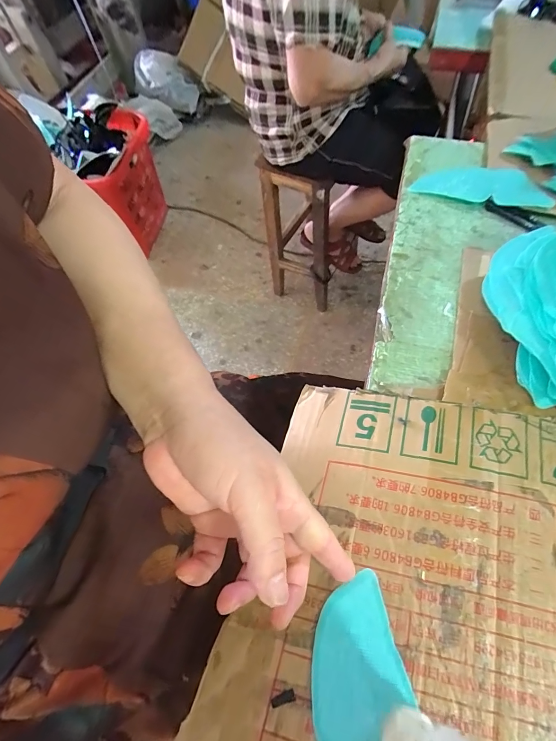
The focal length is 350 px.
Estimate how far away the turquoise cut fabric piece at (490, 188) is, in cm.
46.8
